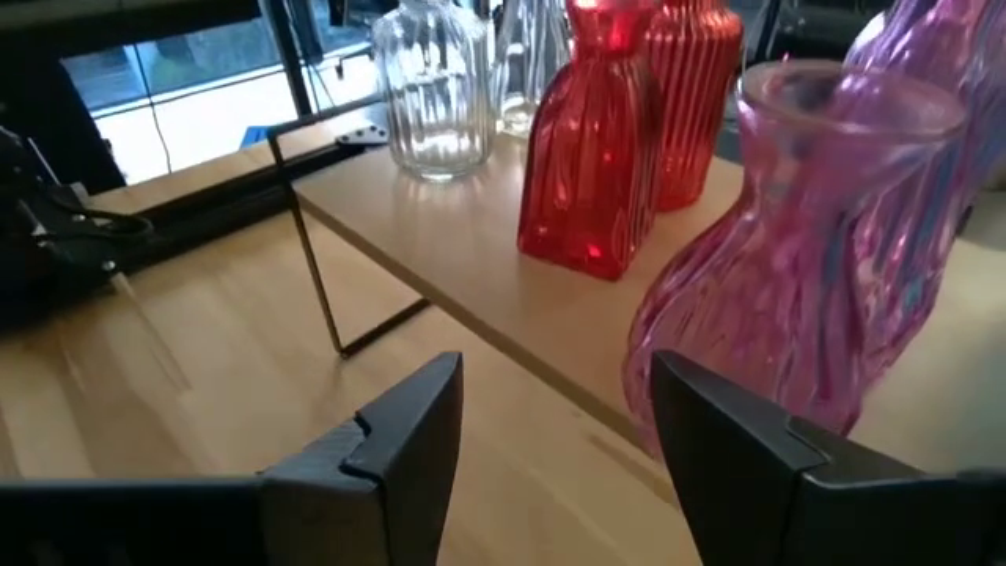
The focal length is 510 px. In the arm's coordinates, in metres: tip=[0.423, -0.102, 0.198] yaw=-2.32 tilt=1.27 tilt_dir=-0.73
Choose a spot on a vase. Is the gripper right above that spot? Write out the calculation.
Vase: pixel (588, 202)
Spot straight below the gripper: below the picture
Error right in the picture ≈ 0.019 m
Error up in the picture ≈ 0.109 m
Picture right, in the arm's axes = (cos(yaw), sin(yaw)) = (cos(-2.32), sin(-2.32)) = (-0.681, -0.732)
Picture up, in the arm's axes = (-sin(yaw), cos(yaw)) = (0.732, -0.681)
Move = error right × picture right + error up × picture up = 0.019 × (-0.681, -0.732) + 0.109 × (0.732, -0.681) = (0.067, -0.088) m
Goal = tip + move = (0.423, -0.102) + (0.067, -0.088) = (0.490, -0.190) m
Length of the move = √(0.067² + (-0.088)²) = 0.111 m
Lined up (within 0.02 m)? 0.111 ≥ 0.02, so no
